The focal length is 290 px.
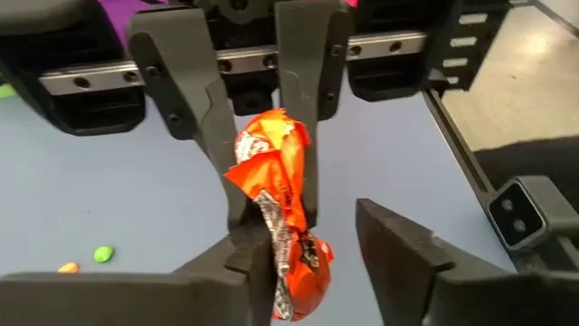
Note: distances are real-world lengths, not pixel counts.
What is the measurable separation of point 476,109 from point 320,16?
5.347 feet

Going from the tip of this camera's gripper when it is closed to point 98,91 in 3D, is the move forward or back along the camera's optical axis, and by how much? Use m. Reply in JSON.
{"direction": "forward", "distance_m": 0.023}

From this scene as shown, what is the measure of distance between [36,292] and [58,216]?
0.322 metres

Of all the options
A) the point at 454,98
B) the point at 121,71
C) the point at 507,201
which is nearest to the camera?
the point at 121,71

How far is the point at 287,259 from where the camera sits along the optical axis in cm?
8.4

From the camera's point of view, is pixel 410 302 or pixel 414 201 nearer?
pixel 410 302

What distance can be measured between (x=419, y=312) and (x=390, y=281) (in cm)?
1.4

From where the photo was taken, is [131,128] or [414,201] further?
[414,201]

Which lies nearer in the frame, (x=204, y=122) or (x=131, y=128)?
(x=204, y=122)

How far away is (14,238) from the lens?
10.76 inches

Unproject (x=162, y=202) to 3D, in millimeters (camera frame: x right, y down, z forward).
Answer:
(-127, 36, 288)

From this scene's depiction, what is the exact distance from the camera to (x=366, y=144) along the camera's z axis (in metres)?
0.317

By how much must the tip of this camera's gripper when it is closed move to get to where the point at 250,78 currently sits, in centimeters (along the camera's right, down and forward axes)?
(-2.9, -6.0, 2.6)

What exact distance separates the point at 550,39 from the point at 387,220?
2.445 m

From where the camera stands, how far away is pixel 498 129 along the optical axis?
1.349 meters

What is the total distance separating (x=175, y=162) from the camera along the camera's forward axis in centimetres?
32.0

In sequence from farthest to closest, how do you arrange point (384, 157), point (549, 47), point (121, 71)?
point (549, 47) > point (384, 157) > point (121, 71)

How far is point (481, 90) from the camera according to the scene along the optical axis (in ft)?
5.010

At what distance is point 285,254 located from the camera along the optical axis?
84 mm

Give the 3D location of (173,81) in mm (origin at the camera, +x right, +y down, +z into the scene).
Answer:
(-43, -30, 105)

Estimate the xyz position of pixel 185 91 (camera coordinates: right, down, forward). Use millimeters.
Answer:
(-38, -26, 104)

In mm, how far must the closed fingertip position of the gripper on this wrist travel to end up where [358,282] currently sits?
144

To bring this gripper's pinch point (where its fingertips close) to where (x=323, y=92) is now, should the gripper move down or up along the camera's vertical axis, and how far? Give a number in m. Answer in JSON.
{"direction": "up", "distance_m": 0.051}

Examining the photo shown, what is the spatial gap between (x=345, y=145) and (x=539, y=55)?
2043mm

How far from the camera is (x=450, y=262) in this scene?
0.061 m

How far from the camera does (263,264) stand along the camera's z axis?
0.238 feet

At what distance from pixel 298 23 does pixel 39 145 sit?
397 millimetres
